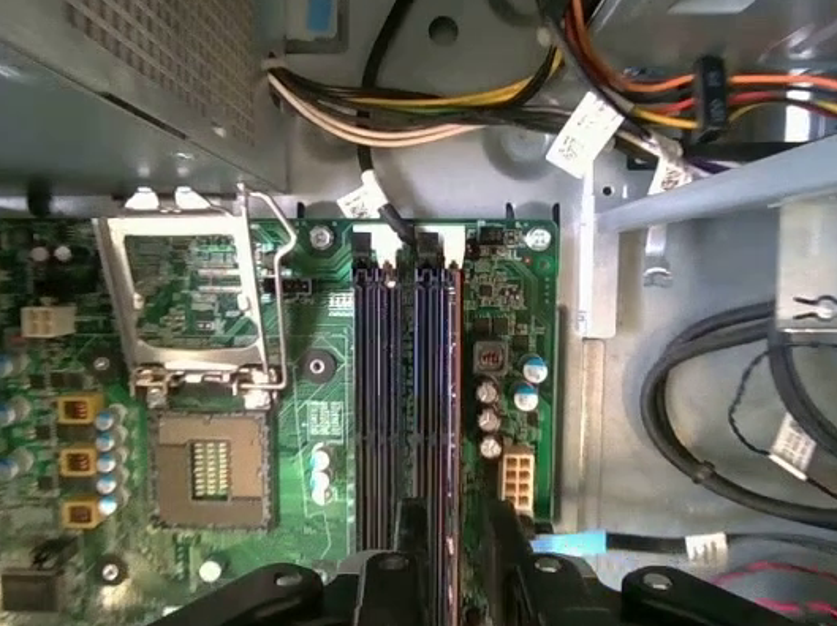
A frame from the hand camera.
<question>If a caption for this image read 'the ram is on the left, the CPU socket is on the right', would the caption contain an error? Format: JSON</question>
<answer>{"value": "yes"}</answer>
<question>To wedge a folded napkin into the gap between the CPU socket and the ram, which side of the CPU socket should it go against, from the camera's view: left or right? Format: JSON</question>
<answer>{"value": "right"}</answer>
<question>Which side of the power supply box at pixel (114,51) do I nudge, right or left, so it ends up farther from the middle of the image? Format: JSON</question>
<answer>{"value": "right"}</answer>
